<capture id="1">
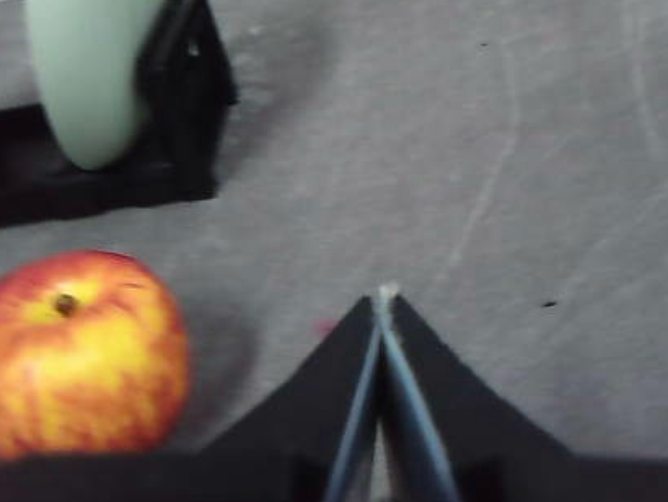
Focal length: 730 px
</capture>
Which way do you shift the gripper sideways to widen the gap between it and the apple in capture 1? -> right
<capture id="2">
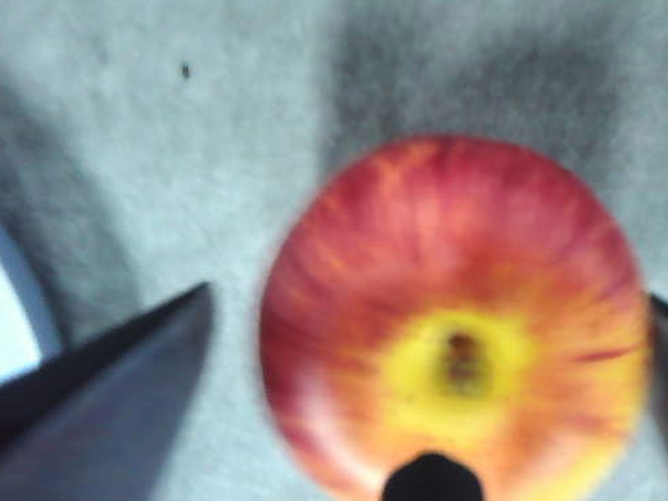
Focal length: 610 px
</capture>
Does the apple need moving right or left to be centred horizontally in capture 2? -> left
